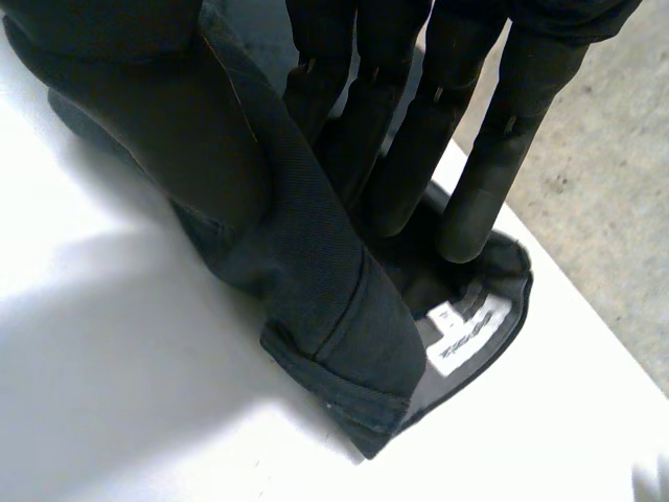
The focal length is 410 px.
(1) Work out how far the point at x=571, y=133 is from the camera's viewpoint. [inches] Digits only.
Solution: 21.7
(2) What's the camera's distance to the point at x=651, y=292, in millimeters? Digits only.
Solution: 522
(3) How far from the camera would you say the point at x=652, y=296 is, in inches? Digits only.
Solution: 20.6
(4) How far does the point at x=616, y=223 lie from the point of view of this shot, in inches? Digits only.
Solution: 21.1
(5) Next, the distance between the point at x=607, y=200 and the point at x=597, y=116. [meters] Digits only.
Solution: 0.110
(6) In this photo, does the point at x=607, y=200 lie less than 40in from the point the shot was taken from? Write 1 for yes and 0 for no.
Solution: 1
